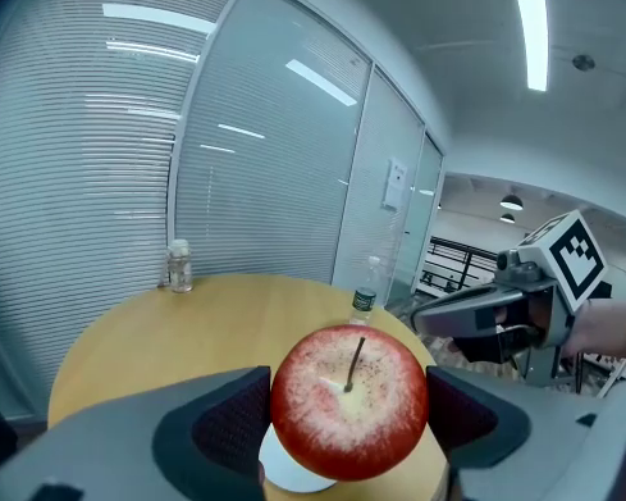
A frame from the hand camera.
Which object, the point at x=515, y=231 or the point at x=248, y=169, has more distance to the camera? The point at x=515, y=231.
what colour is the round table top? the table top is a light yellowish wood colour.
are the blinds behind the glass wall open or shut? mostly shut
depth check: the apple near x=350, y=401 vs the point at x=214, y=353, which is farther The point at x=214, y=353.
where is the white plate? on the table, under the apple
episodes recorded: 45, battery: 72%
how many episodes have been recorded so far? 45 episodes
